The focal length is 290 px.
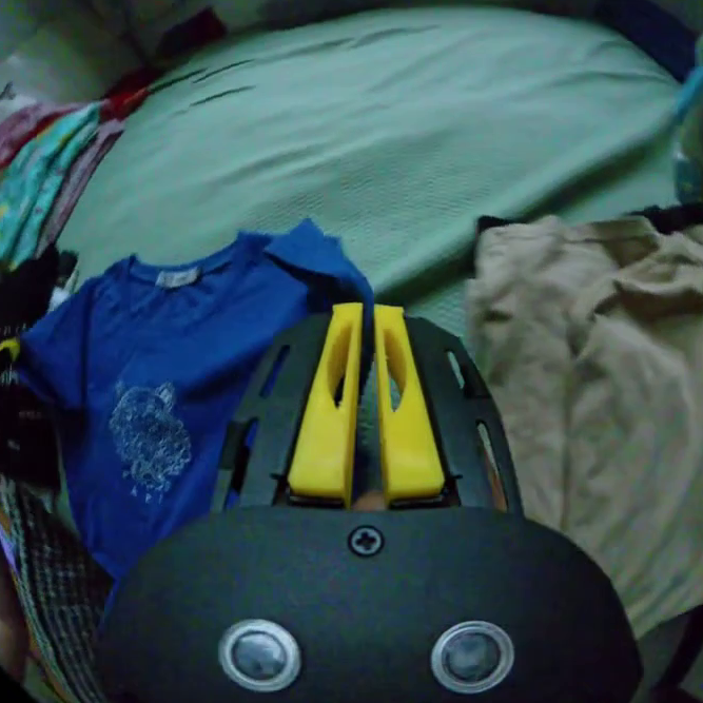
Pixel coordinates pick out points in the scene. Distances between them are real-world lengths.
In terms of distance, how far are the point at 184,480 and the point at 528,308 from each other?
0.381 m

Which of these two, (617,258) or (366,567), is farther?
(617,258)

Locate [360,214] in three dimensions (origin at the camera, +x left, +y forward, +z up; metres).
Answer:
(-0.010, 0.327, 0.164)

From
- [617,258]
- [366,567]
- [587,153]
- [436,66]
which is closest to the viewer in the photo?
[366,567]

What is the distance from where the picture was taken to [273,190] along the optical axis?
36.5 centimetres

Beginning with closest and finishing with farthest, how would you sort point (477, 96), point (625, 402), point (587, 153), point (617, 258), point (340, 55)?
point (625, 402) → point (617, 258) → point (587, 153) → point (477, 96) → point (340, 55)

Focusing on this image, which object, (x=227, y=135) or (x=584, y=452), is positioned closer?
(x=584, y=452)

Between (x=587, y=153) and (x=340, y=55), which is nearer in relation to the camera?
(x=587, y=153)

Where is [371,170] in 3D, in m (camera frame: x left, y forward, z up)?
(-0.023, 0.338, 0.237)

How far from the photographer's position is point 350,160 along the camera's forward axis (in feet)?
1.142

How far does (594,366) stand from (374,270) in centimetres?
22.6

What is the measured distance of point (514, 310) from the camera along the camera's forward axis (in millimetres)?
188

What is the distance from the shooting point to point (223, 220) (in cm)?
37.3

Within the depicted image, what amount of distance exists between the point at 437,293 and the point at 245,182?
0.337 m

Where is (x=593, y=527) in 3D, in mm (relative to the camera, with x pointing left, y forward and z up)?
(-164, 142, -130)

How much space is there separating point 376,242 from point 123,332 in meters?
0.383

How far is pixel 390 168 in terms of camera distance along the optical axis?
33.3 centimetres

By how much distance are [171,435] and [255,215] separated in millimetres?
297

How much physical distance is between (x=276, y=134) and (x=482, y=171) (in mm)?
349

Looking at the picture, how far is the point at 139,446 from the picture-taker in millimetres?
314

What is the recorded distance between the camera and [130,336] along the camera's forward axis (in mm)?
359

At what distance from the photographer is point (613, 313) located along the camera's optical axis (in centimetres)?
16.6

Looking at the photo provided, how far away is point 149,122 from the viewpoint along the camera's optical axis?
2.043 feet
